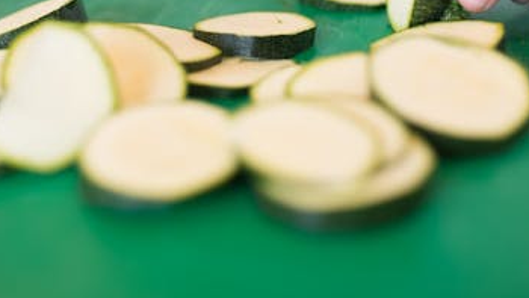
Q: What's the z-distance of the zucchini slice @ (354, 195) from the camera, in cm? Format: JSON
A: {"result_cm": 44}
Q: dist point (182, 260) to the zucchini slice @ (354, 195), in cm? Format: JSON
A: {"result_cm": 5}
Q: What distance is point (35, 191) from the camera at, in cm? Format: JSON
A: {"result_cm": 47}
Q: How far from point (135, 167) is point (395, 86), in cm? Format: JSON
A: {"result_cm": 9}
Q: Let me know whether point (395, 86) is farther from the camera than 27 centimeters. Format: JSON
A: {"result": true}
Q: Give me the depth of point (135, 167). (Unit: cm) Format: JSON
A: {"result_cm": 45}
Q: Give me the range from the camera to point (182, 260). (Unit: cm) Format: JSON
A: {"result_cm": 44}
